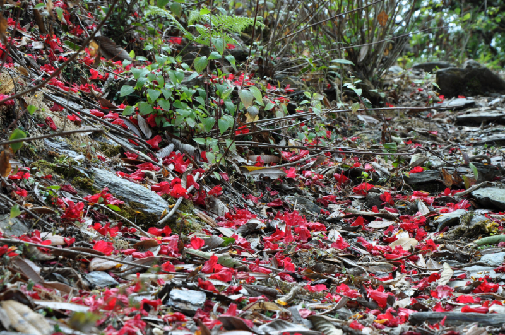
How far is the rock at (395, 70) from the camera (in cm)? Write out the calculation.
Edge pixels: (390, 67), (401, 71)
Actual span ≈ 27.4 cm
Span in pixels = √((401 - 390)² + (71 - 67)²) = 12 px
Focal length ≈ 390 px
Distance = focal length · actual span / span in pixels = 390 · 27.4 / 12 = 890.5 cm
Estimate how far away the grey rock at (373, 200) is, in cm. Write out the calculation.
Edge pixels: (365, 202), (382, 202)
Actual span ≈ 14.8 cm
Span in pixels = 382 - 365 = 17 px
Distance = focal length · actual span / span in pixels = 390 · 14.8 / 17 = 339.5 cm
